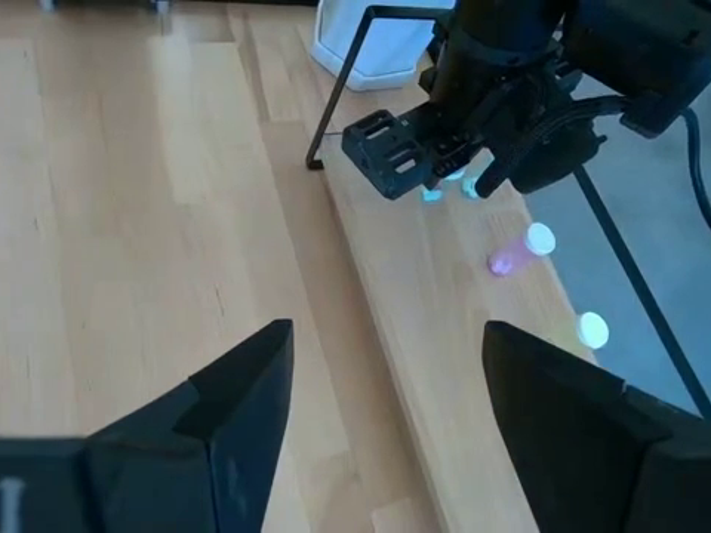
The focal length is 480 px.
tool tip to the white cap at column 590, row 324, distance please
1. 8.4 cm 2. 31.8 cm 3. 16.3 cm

2. 31.8 cm

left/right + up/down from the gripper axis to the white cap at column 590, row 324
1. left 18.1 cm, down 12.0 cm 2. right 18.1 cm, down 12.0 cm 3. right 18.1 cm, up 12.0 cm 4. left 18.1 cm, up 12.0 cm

2. right 18.1 cm, down 12.0 cm

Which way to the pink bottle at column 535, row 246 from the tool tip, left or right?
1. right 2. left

1. right

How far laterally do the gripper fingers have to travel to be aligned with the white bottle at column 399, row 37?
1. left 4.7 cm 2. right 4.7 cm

2. right 4.7 cm

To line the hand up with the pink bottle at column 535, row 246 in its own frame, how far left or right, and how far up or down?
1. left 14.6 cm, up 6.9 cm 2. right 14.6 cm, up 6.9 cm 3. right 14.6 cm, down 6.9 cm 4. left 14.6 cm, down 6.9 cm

3. right 14.6 cm, down 6.9 cm

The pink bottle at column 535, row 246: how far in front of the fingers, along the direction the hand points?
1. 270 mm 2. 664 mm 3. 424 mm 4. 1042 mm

1. 270 mm

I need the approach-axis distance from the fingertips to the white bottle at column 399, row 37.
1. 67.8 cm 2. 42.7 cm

2. 42.7 cm

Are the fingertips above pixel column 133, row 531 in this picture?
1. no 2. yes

2. yes

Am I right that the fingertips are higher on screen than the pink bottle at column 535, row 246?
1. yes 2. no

2. no

